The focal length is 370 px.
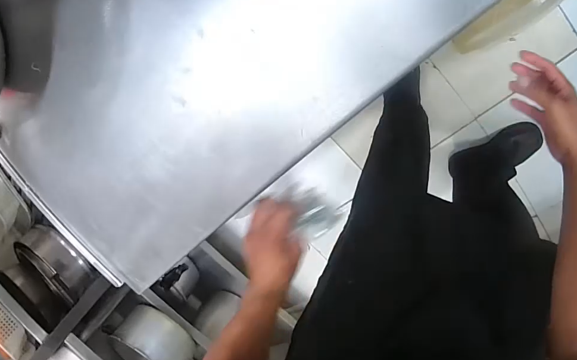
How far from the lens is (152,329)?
1.043 meters

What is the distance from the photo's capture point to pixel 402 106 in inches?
32.42

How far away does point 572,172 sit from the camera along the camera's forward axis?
0.336 m

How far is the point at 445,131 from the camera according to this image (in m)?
0.976

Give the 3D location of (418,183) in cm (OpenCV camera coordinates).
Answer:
(27.5, 0.5, 74.7)

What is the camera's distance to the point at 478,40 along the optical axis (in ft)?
1.683

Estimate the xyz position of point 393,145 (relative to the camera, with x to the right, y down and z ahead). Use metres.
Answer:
(0.233, -0.078, 0.793)

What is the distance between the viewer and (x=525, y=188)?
3.951ft

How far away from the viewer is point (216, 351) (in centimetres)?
43.4

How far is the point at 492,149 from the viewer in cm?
90.3

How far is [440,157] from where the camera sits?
1.006 metres

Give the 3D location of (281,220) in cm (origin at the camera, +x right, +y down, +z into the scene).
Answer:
(-1.0, 5.6, 50.2)
